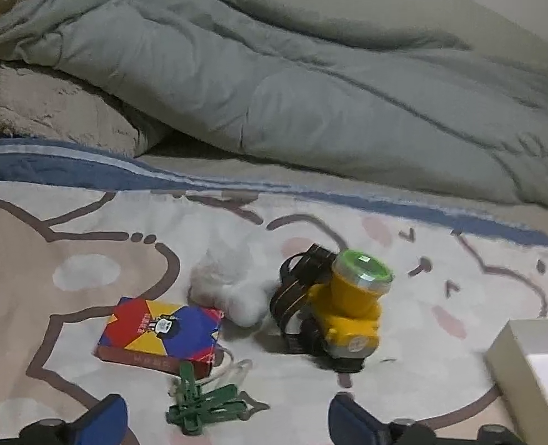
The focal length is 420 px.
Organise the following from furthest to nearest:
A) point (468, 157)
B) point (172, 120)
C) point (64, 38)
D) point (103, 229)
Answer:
1. point (468, 157)
2. point (172, 120)
3. point (64, 38)
4. point (103, 229)

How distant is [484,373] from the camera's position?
352mm

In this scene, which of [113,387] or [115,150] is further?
[115,150]

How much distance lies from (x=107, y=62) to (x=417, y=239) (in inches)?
17.99

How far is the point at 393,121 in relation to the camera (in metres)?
0.671

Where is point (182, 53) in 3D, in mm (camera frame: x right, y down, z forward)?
(-125, -251, 559)

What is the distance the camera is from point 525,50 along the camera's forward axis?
3.631ft

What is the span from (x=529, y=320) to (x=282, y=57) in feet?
1.879

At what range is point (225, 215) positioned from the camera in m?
0.446

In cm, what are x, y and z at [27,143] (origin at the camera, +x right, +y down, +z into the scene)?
(-30.0, -11.3, 44.7)

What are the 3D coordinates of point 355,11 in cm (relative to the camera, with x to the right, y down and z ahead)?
(23.6, -59.7, 103.5)

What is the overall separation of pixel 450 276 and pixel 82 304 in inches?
15.76

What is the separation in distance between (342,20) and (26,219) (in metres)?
0.784

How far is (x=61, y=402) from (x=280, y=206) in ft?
1.002

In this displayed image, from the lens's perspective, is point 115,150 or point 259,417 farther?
point 115,150

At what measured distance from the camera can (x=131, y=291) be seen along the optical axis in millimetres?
353

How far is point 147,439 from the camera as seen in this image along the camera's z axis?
23.8cm

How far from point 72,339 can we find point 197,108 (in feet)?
1.243

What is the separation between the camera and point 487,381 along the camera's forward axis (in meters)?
0.343

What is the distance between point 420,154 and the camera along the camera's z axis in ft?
2.195

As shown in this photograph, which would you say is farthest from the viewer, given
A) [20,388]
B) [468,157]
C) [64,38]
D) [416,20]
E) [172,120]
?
[416,20]

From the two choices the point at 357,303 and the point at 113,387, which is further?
the point at 357,303

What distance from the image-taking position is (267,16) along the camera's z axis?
2.629 feet
